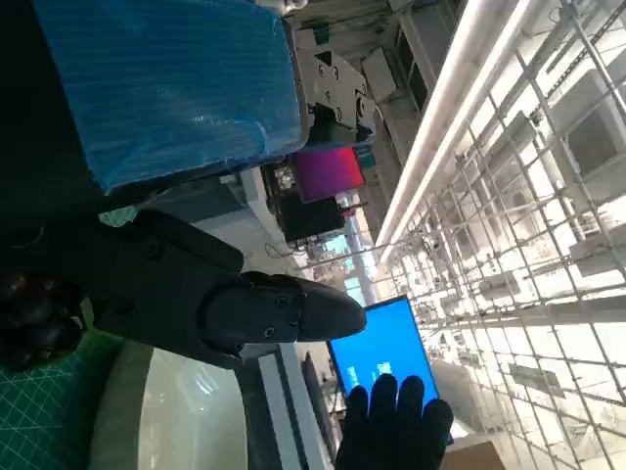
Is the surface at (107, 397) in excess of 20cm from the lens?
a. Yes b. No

a

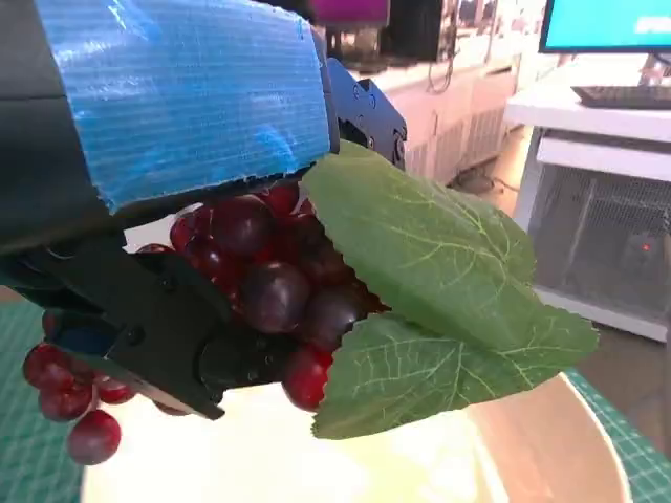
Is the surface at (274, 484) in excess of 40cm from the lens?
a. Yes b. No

b

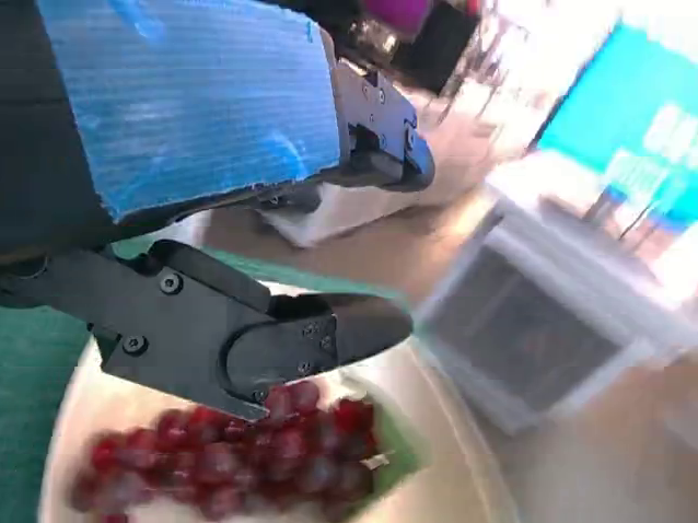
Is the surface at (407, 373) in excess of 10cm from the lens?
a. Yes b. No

a

